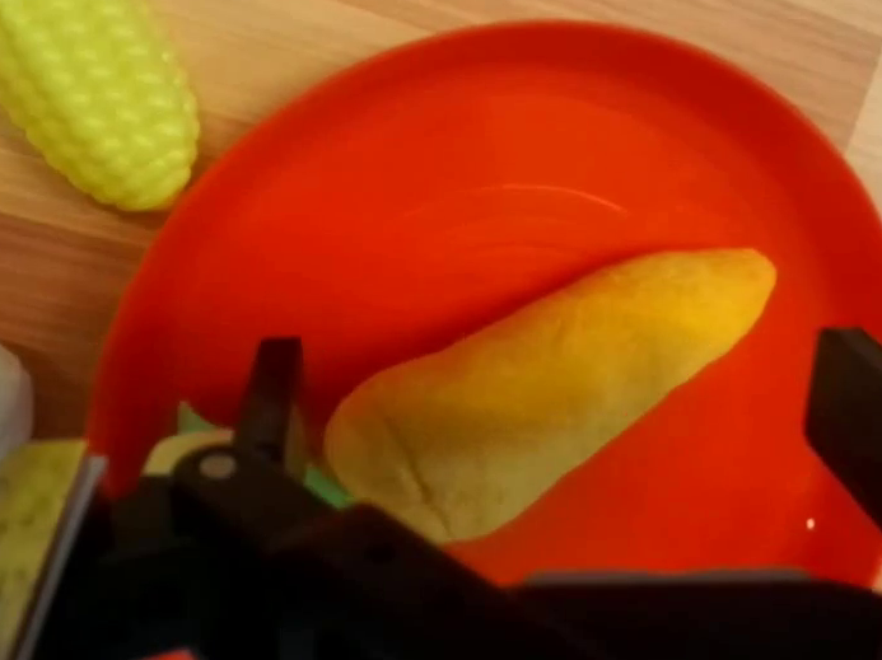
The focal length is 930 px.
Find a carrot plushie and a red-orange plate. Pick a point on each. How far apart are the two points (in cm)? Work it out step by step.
Carrot plushie: at (542, 396), depth ≈ 19.1 cm
Red-orange plate: at (480, 122), depth ≈ 20.3 cm
Gap across the image ≈ 5.9 cm
Depth gap = 20.3 - 19.1 = 1.2 cm
Distance = √(gap across the image² + depth gap²) = √(5.9² + 1.2²) = 6.0 cm
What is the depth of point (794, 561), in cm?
22.7
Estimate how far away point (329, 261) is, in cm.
20.3
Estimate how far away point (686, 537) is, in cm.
22.9
